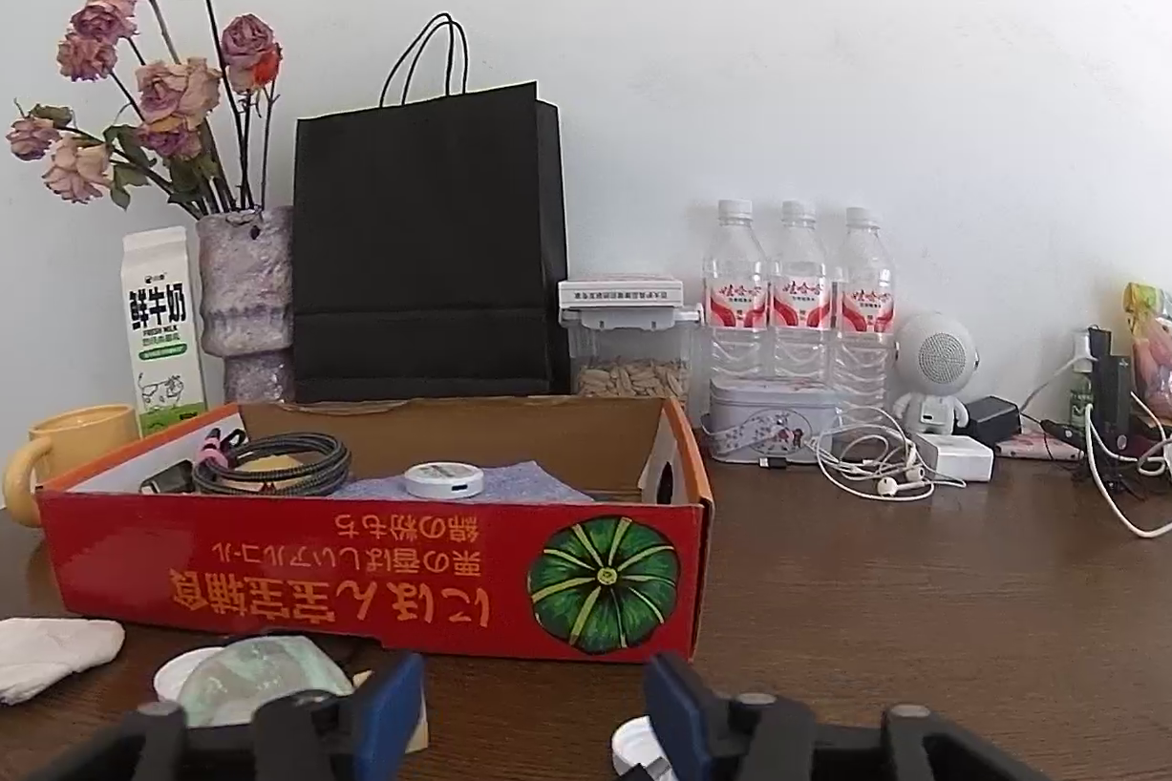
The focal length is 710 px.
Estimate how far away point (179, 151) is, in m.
0.553
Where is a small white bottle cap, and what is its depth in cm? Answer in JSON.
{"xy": [441, 477], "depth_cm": 35.5}
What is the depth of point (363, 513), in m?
0.277
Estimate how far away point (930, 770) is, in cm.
7.0
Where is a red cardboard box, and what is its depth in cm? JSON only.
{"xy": [607, 577], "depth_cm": 27.5}
